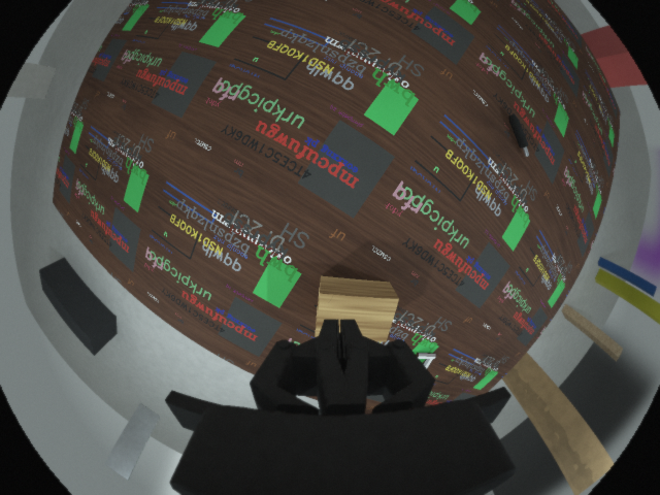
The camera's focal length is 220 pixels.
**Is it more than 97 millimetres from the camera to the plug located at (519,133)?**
Yes.

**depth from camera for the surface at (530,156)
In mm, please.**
~154 millimetres.

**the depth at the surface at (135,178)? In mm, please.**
~156 millimetres.

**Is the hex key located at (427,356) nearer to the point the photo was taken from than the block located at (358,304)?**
No.

